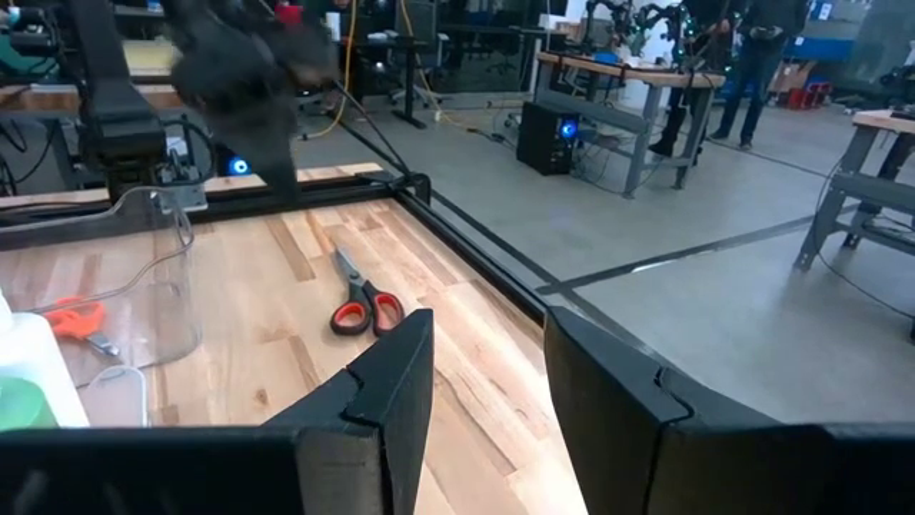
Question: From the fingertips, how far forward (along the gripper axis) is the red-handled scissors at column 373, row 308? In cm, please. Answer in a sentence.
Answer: Along the gripper's pointing direction, the red-handled scissors at column 373, row 308 lies ahead of the fingertips by 34.4 centimeters.

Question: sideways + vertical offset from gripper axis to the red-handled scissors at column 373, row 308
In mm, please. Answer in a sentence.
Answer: To line the gripper up with the red-handled scissors at column 373, row 308 in its own frame, it should move 96 millimeters to the left and 167 millimeters down.

